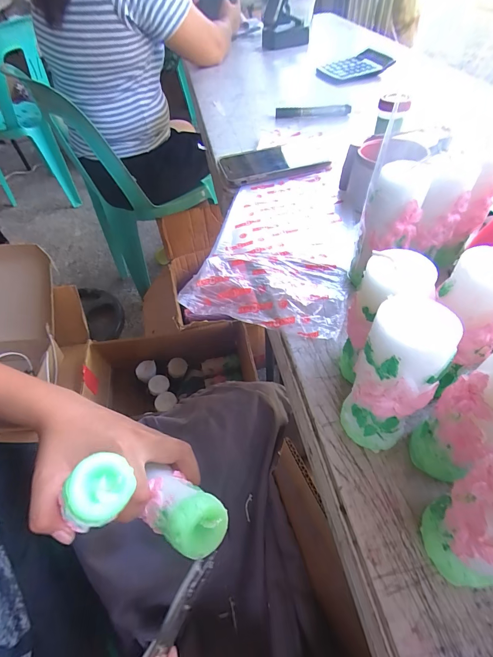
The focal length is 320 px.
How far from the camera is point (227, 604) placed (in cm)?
37.9

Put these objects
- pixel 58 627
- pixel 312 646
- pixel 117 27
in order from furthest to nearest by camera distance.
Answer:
1. pixel 117 27
2. pixel 312 646
3. pixel 58 627

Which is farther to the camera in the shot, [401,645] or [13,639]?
[13,639]

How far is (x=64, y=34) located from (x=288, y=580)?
1.105 meters

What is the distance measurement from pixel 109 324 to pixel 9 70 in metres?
0.765

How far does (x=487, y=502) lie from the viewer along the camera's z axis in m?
0.130

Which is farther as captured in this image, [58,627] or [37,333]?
[37,333]

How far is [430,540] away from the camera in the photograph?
0.569ft

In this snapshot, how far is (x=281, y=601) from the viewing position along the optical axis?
338mm

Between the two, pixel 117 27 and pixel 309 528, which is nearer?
pixel 309 528

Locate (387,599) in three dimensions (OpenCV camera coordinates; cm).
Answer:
(7.7, 14.7, 17.3)

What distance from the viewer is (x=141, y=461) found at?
26.2 cm

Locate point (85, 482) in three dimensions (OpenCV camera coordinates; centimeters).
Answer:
(-10.1, 9.7, 19.9)

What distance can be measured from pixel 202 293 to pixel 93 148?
0.747m

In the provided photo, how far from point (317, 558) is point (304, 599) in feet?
0.192

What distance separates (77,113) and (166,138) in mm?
296

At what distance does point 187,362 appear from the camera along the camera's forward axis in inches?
35.58

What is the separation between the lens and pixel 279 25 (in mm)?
1048

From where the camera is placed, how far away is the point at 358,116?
0.637 meters

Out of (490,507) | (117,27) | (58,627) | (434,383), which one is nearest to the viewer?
(490,507)

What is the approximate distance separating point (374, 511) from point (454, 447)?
6.3 centimetres

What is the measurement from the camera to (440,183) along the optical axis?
9.20 inches

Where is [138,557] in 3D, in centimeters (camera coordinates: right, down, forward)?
(-11.2, 23.8, 33.0)
